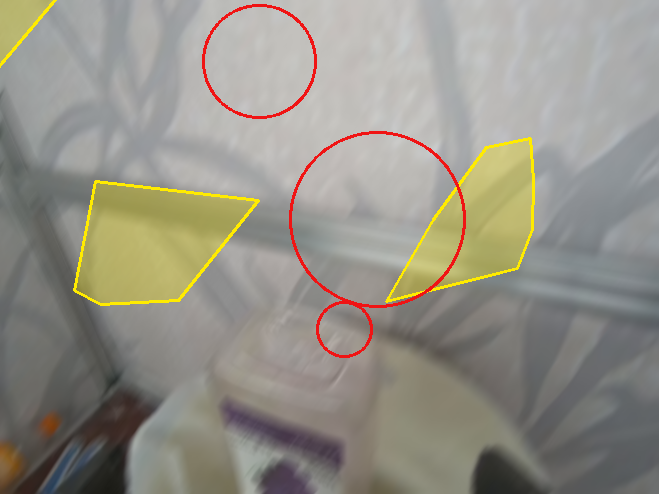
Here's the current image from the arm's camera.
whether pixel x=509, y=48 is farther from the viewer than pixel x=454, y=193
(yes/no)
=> no
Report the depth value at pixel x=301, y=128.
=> 34.3 centimetres
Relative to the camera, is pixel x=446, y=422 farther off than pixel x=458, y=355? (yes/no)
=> no
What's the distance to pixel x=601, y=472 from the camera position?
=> 38.9 centimetres
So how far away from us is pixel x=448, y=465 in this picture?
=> 34.6 centimetres
